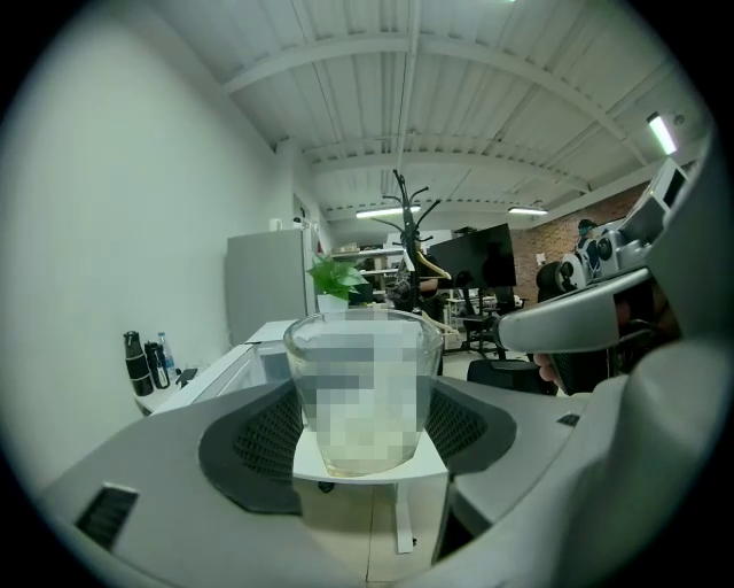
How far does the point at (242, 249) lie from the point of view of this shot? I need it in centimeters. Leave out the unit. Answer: 87
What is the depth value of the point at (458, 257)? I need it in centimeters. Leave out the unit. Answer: 226
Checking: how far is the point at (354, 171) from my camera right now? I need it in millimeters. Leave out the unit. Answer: 2098
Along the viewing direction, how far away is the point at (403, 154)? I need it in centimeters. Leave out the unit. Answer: 193
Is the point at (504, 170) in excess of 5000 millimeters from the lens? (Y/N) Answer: N
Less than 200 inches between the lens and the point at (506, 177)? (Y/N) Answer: Y
